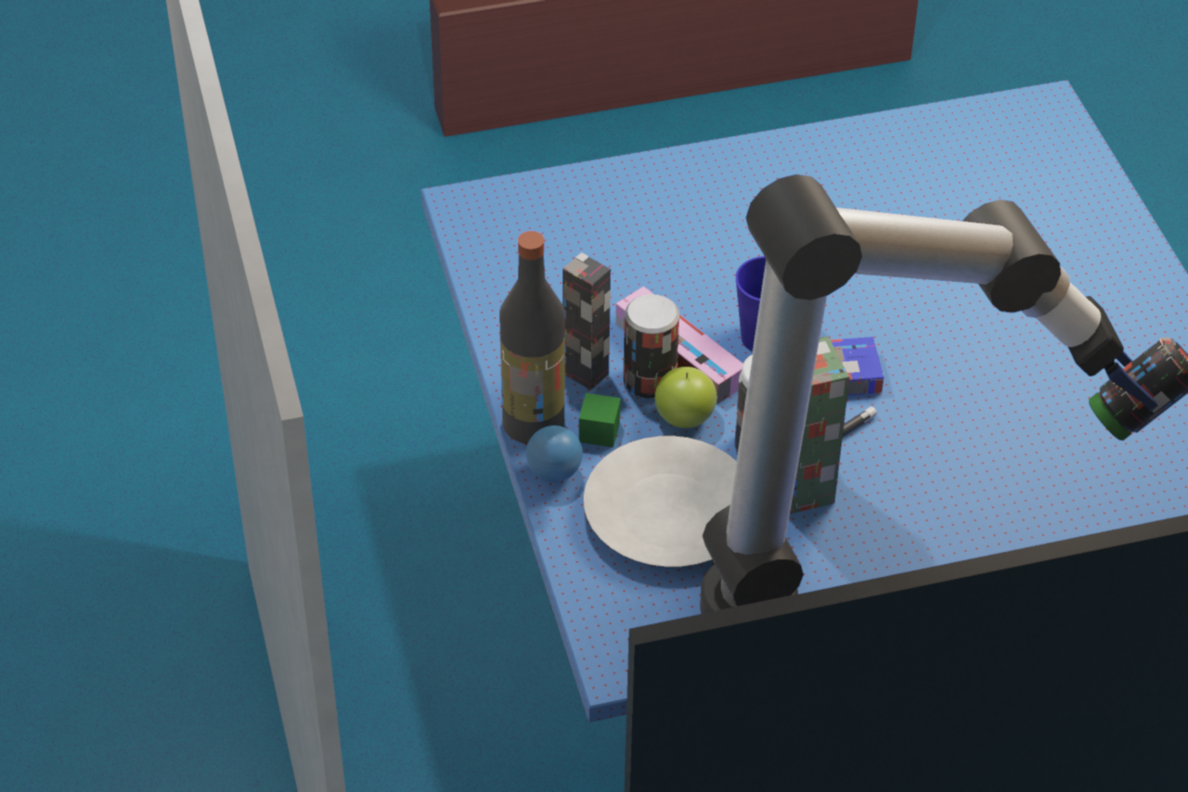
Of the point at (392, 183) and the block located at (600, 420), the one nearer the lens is the block located at (600, 420).
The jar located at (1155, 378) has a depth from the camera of 9.1 feet.
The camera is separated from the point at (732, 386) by 10.0 feet.
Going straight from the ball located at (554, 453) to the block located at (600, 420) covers 0.3 feet.
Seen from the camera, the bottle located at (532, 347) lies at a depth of 9.4 feet.
